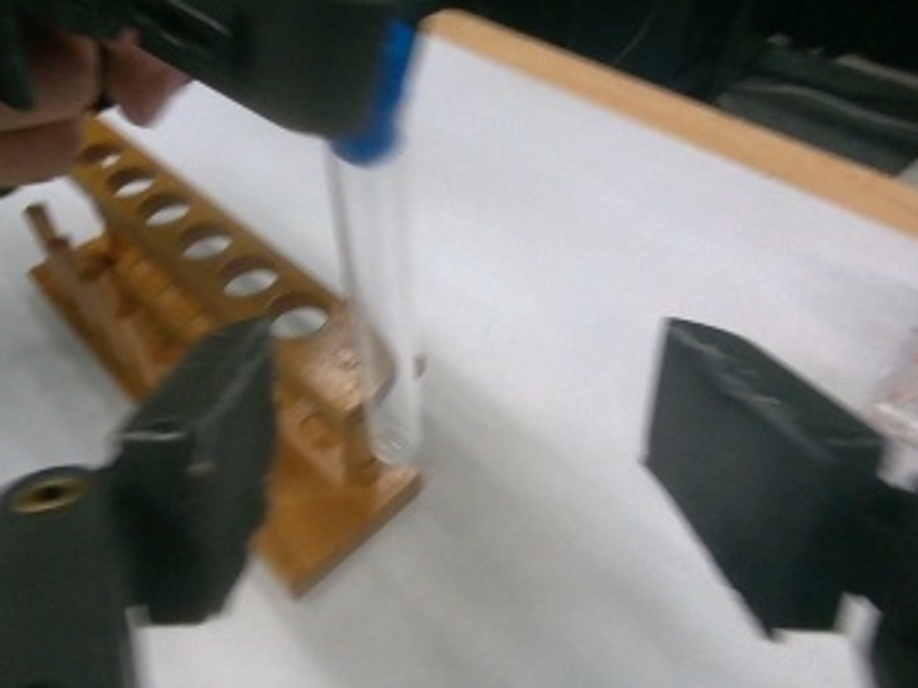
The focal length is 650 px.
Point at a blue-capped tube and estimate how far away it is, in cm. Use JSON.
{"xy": [366, 157], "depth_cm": 10.7}
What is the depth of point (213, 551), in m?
0.072
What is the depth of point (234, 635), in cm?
23.7
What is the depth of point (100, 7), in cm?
9.9
